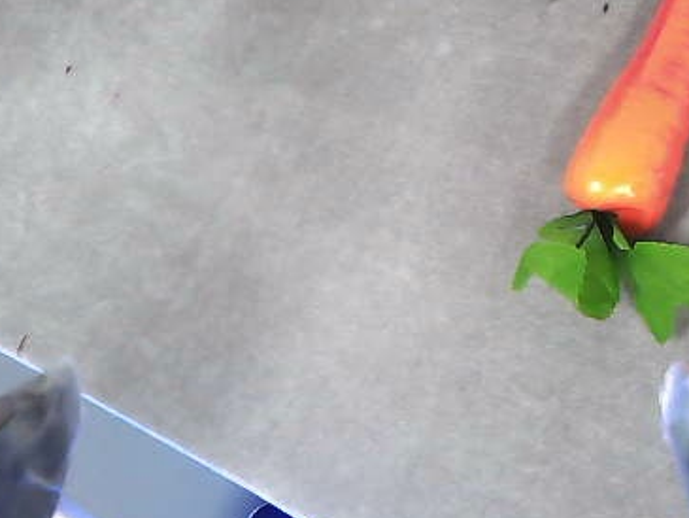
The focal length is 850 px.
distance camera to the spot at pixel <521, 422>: 33.8 cm
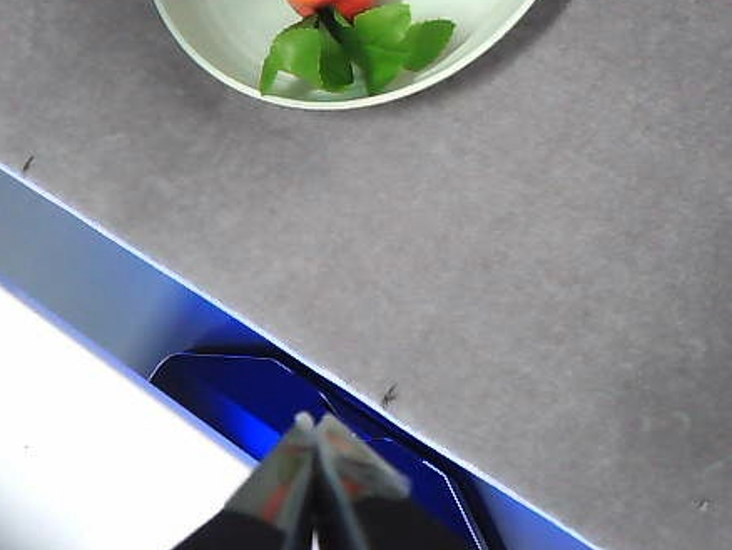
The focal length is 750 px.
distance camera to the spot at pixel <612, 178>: 32.5 cm
